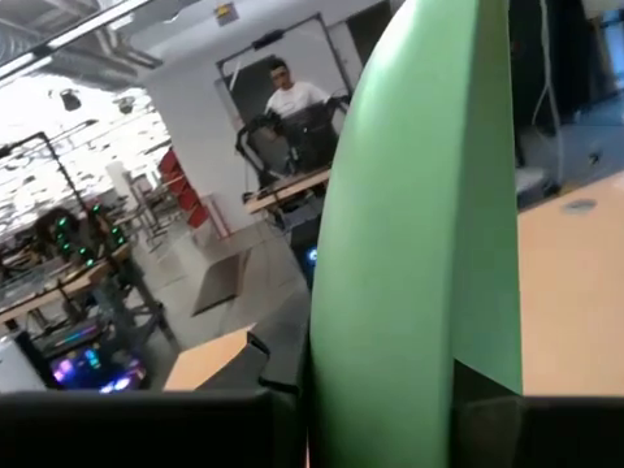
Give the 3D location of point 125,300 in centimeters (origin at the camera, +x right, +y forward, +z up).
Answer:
(-142.8, 313.4, -51.2)

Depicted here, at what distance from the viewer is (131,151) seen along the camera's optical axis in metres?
4.308

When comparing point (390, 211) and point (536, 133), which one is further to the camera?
point (536, 133)

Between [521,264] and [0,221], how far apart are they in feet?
11.944

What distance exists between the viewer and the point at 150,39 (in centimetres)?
433.0

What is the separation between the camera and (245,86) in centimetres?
344.4

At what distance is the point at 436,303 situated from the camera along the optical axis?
62 mm

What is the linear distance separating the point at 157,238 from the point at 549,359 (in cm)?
437.2

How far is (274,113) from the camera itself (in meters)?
3.228

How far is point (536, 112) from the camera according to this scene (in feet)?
11.287

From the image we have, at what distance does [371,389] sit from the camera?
2.49 inches

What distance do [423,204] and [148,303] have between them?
3470 millimetres

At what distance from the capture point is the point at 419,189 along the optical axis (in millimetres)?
67

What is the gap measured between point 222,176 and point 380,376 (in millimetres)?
4821

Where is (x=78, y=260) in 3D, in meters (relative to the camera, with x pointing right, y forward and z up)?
(-1.718, 2.994, -0.197)

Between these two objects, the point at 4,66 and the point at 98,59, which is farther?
the point at 98,59

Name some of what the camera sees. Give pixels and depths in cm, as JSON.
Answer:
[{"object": "light green plate", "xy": [416, 222], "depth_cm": 6.6}]

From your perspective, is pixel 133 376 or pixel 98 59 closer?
pixel 133 376
